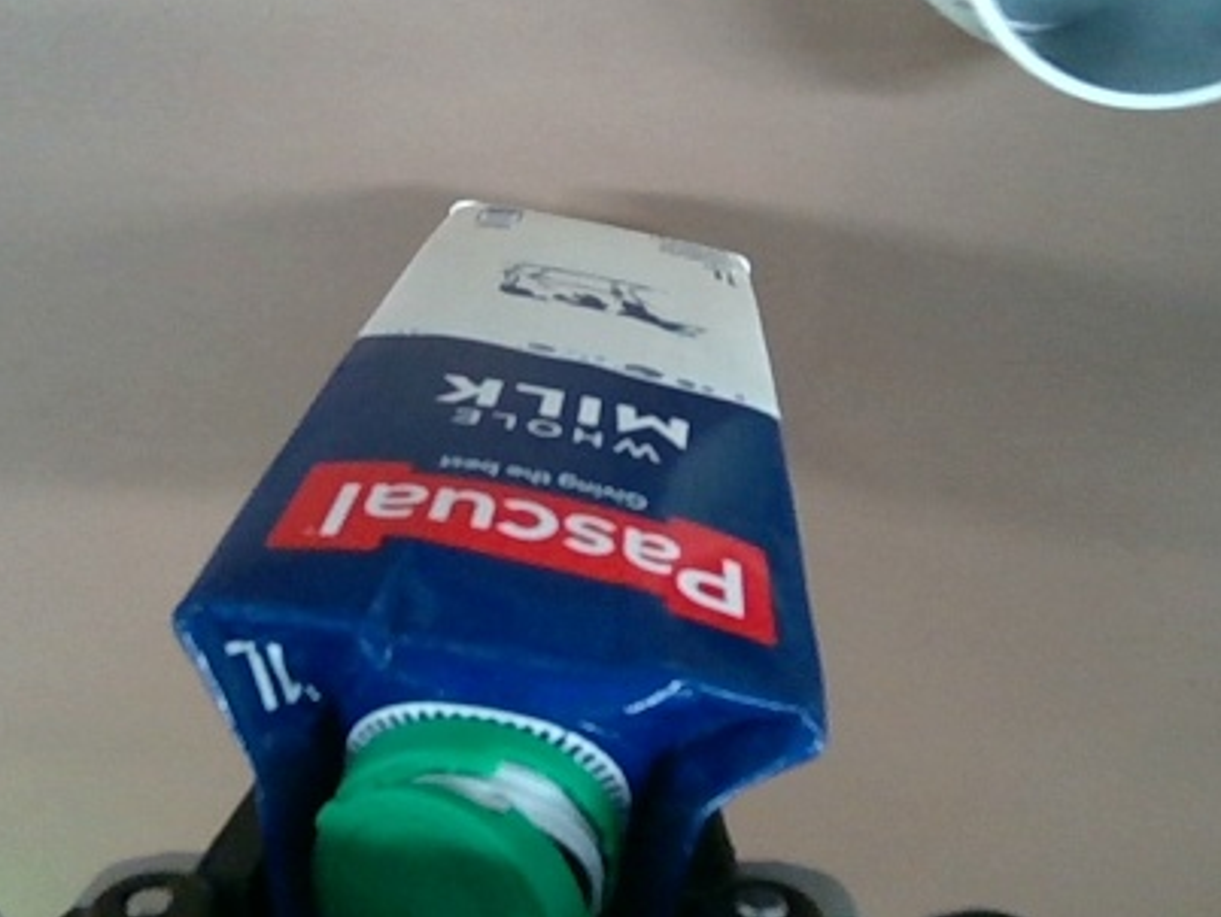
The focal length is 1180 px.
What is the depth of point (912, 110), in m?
0.329
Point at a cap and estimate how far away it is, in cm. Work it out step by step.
Location: (448, 891)
Opposite edges: (321, 908), (592, 916)
Span in the image = sqrt((592 - 321)^2 + (916 - 908)^2) = 271 px
Actual span ≈ 2.8 cm
Distance = focal length * actual span / span in the image = 1180 * 2.8 / 271 = 12.2 cm
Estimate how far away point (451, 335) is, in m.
0.190
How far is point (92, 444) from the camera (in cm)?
39.9
